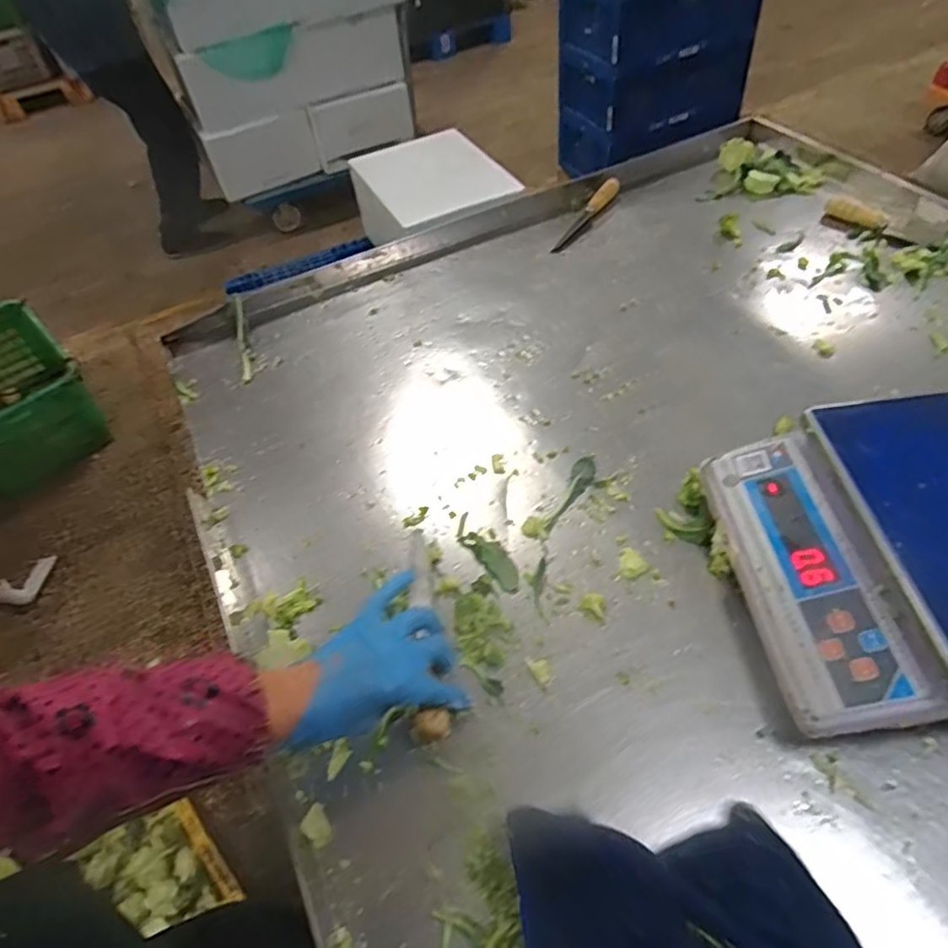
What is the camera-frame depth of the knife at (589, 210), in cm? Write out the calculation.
Edges: (618, 179), (554, 254)
Actual size parallel to the image plane: about 16.7 cm
Size in pixels = sqrt((618 - 554)^2 + (254 - 179)^2) = 99 px
Focal length: about 630 px
Depth = focal length * actual size / size in pixels = 630 * 16.7 / 99 = 106.3 cm
